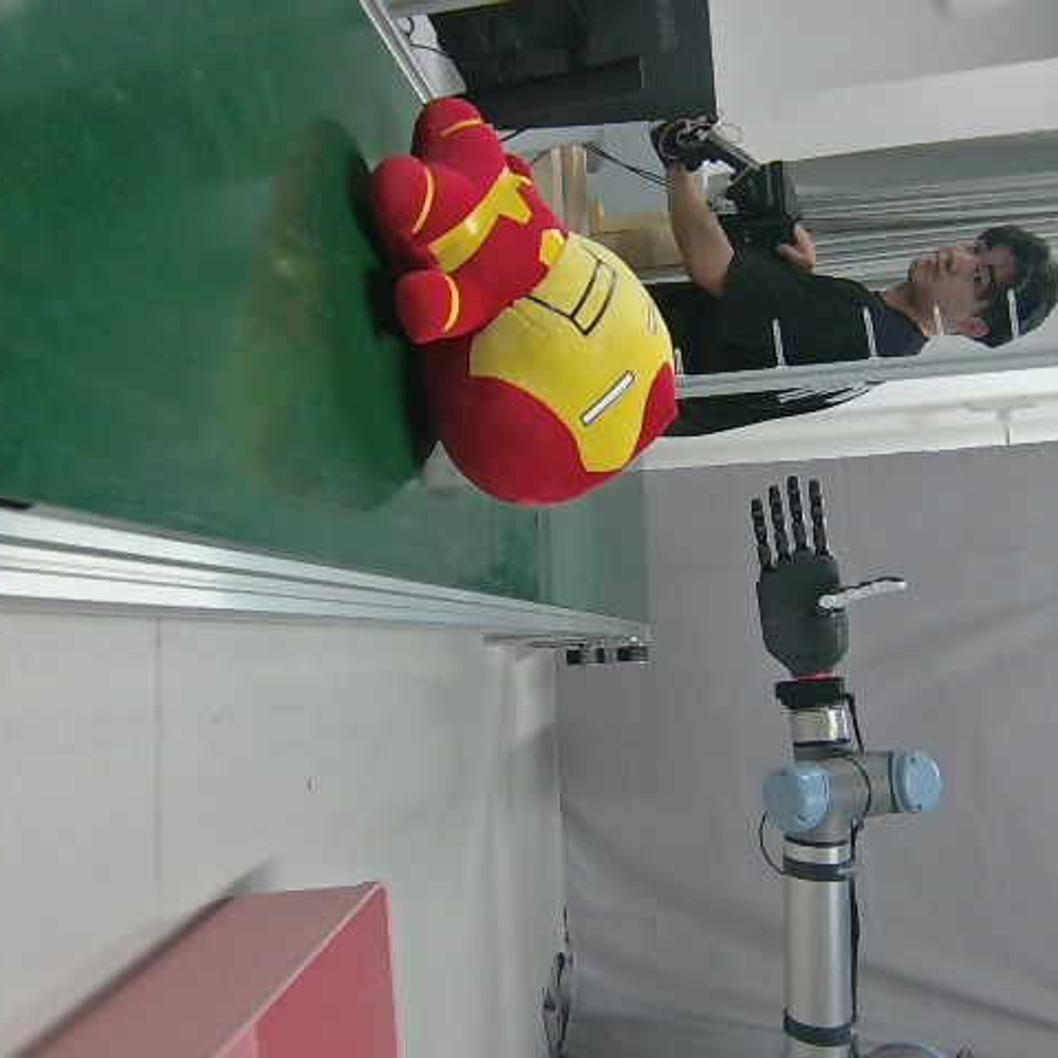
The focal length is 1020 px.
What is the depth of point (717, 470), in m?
1.71
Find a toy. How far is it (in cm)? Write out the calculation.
Position in the image: (541, 336)
Endpoints: (426, 380), (576, 237)
Span in pixels = sqrt((576 - 426)^2 + (380 - 237)^2) = 207 px
Actual span: about 9.6 cm
Depth = focal length * actual span / span in pixels = 1020 * 9.6 / 207 = 47.3 cm
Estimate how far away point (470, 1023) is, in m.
1.16
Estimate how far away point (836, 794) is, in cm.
115.6
